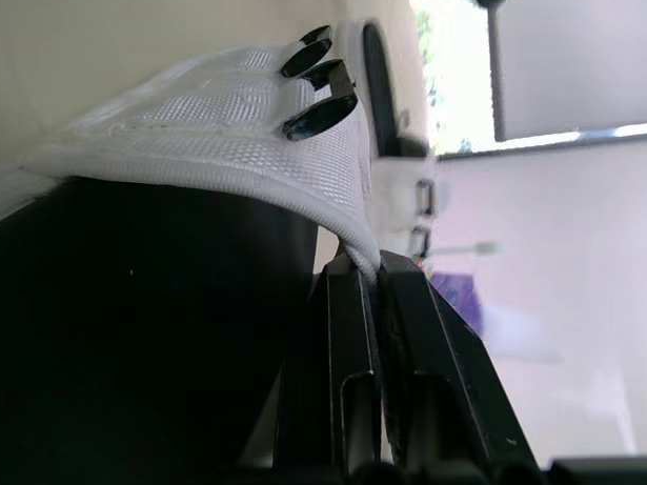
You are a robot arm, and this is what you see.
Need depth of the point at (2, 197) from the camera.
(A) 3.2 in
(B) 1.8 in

A

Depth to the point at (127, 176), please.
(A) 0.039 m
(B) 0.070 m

B

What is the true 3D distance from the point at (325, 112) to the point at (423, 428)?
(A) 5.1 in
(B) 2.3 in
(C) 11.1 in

B

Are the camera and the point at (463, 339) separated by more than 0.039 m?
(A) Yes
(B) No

A

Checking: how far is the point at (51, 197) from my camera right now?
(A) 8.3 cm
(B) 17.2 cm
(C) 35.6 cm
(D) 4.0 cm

A

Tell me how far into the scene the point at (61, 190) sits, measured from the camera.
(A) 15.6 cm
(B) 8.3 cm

B

